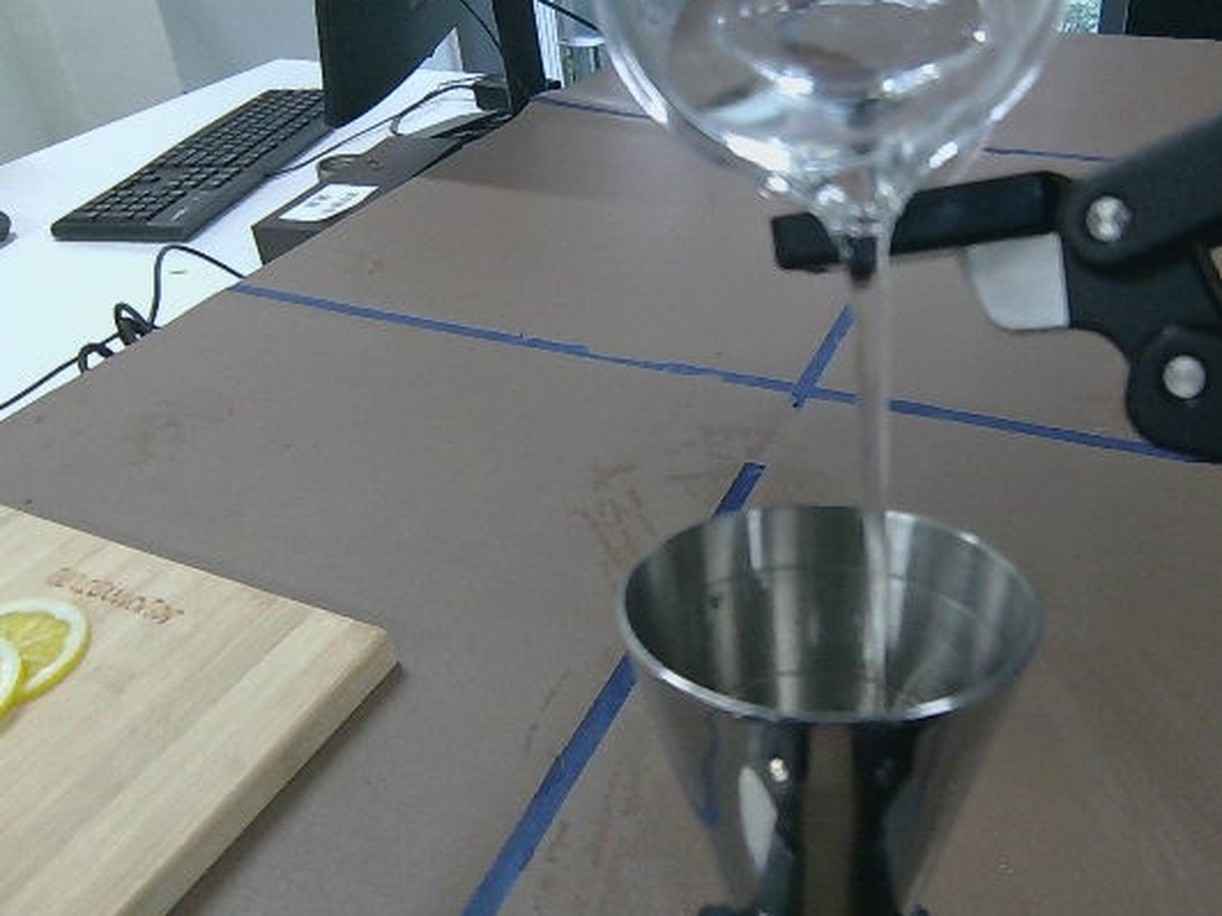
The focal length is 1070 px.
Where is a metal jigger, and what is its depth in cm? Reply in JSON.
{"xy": [825, 687], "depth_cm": 13.5}
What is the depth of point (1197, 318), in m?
0.12
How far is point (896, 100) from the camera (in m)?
0.13
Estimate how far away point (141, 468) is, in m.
0.53
